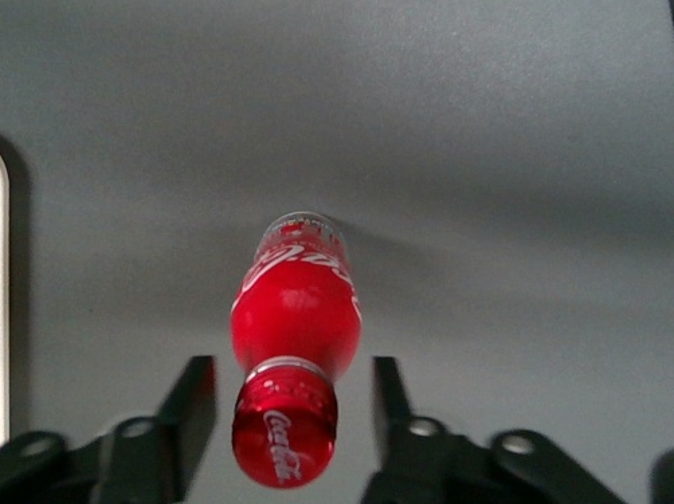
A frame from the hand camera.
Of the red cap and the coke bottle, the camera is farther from the coke bottle.
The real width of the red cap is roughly 25 mm.
